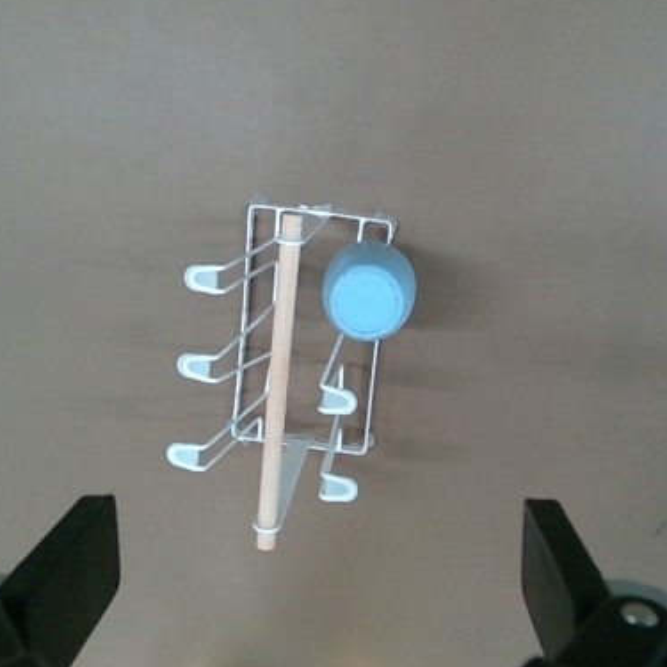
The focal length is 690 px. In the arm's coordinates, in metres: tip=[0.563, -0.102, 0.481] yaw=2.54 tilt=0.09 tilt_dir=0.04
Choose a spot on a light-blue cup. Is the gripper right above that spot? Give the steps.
Light-blue cup: at (370, 280)
Going straight down, the gripper lands at: (383, 302)
Error right in the picture: about -0.009 m
Error up in the picture: about 0.016 m
Picture right, in the arm's axes = (cos(yaw), sin(yaw)) = (cos(2.54), sin(2.54)) = (-0.824, 0.566)
Picture up, in the arm's axes = (-sin(yaw), cos(yaw)) = (-0.566, -0.824)
Move = error right * picture right + error up * picture up = -0.009 * (-0.824, 0.566) + 0.016 * (-0.566, -0.824) = (-0.002, -0.018) m
New position = tip + move = (0.563, -0.102) + (-0.002, -0.018) = (0.561, -0.120) m
Distance to move = sqrt((-0.002)^2 + (-0.018)^2) = 0.018 m
Lined up (within 0.02 m)? 0.018 < 0.02, so yes
